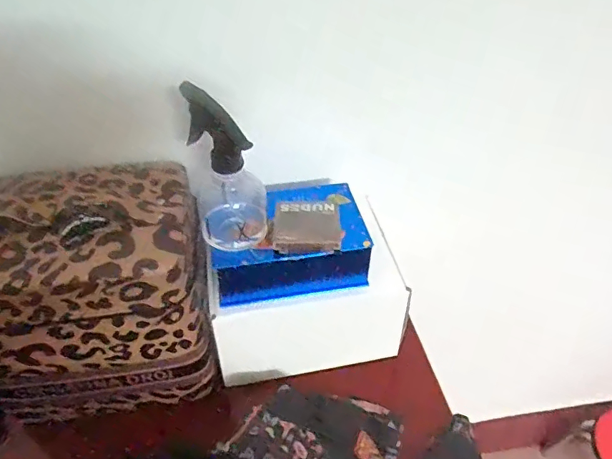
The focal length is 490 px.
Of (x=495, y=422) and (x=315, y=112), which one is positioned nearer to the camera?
(x=315, y=112)

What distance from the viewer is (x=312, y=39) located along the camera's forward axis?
0.901m

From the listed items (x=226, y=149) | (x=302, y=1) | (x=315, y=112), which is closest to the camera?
(x=226, y=149)

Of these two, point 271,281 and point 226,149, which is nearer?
point 226,149

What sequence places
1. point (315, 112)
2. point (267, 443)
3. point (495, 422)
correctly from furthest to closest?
point (495, 422), point (315, 112), point (267, 443)

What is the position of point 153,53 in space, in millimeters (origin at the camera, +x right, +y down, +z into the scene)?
(-184, -213, 590)

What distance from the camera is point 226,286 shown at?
1.770 ft

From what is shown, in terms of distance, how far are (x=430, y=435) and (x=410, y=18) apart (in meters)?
0.801

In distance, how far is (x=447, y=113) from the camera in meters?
1.096

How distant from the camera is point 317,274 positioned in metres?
0.562

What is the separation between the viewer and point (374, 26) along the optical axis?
0.976 m

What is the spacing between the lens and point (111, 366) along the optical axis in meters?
0.520

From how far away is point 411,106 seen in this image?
42.08 inches

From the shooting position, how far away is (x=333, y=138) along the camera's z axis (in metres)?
1.013

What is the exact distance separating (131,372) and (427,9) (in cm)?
88.2

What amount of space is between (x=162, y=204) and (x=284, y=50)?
491 mm

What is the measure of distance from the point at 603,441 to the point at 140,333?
119.2 centimetres

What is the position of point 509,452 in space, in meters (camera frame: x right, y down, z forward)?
(0.529, 0.579, 1.271)

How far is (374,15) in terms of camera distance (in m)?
0.968

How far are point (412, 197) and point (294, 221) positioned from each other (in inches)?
26.05

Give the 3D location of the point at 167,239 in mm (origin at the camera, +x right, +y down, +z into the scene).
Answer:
(-132, 10, 466)

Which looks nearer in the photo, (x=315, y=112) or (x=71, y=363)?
(x=71, y=363)

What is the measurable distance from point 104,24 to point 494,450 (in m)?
1.258
